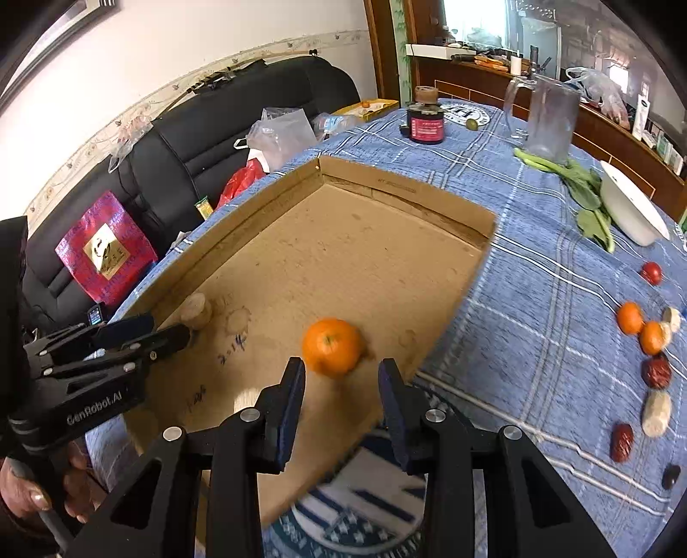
**From the camera, how far is the cardboard tray near x=385, y=253? Roughly is fine. Say it as you would aloud.**
two hundred eighteen millimetres

**Does the orange near x=332, y=347 surpass 20 millimetres in width? True or false?**
true

**Distance from the orange near x=332, y=347 to the cardboard tray near x=385, y=253? Roughly is fine. Say it as you would aloud.**
one hundred five millimetres

